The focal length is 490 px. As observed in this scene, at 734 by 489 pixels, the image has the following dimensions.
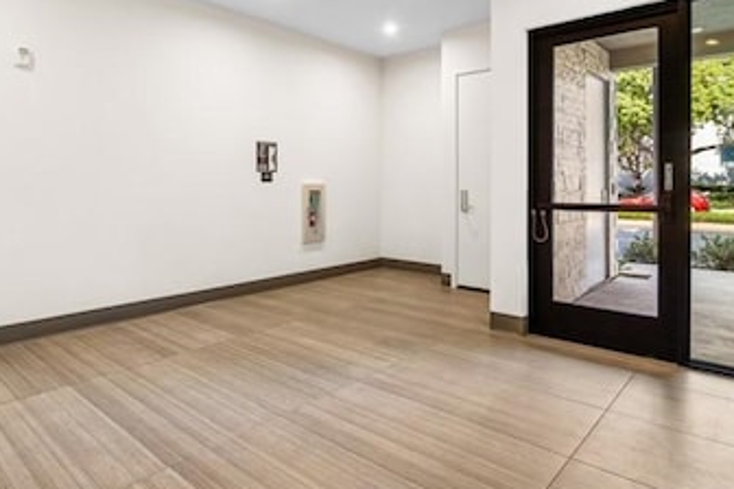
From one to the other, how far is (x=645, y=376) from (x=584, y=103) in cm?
212

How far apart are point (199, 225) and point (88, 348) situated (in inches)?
67.2

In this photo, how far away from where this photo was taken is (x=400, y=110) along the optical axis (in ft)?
23.3

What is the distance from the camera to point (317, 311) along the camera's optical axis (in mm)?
5067

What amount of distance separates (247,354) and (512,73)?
3197mm

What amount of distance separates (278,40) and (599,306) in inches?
177

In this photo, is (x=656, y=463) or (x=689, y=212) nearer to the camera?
(x=656, y=463)

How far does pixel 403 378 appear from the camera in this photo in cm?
338

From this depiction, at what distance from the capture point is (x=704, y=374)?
3.57 metres

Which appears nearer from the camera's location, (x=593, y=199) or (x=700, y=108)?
(x=593, y=199)

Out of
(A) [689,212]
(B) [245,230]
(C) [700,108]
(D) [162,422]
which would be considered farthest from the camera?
(C) [700,108]

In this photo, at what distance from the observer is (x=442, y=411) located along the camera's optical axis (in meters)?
2.93

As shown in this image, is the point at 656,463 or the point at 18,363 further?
the point at 18,363

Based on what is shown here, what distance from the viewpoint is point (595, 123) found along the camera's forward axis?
13.3ft

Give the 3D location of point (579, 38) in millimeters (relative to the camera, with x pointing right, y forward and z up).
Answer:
(1688, 3845, 1684)

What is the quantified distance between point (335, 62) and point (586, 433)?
17.6 ft

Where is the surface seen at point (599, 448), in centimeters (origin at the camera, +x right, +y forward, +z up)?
(110, 258, -96)

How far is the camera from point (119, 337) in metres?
4.12

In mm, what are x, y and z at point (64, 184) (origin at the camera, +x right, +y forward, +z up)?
(-2654, 4048, 544)

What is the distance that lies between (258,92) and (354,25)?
1463 mm

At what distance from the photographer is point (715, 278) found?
742 cm

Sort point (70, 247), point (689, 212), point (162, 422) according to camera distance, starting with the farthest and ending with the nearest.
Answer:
point (70, 247)
point (689, 212)
point (162, 422)

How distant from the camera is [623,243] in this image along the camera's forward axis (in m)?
4.14
